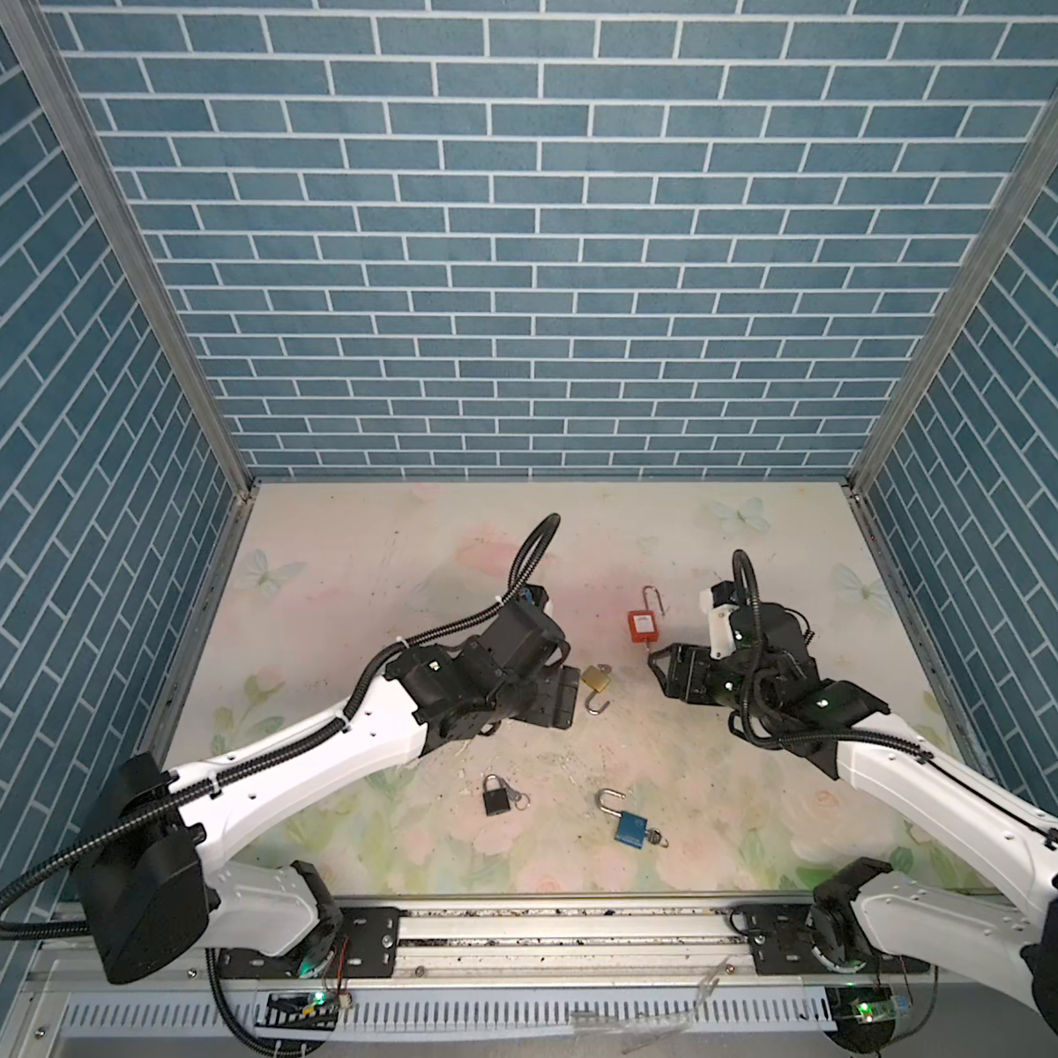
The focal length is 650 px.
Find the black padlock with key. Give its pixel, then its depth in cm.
(498, 797), 85.5 cm
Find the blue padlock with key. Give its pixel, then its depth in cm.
(634, 830), 82.9 cm
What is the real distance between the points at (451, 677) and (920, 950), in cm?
48.9
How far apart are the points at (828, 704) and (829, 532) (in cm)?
65.1
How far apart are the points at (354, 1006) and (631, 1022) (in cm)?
30.4
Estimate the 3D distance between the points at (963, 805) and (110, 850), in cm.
61.6
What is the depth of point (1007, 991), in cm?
51.0
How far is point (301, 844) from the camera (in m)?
0.827
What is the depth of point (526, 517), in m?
1.180
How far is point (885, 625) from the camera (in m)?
1.048
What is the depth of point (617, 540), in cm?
115.8
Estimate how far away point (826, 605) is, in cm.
107.4
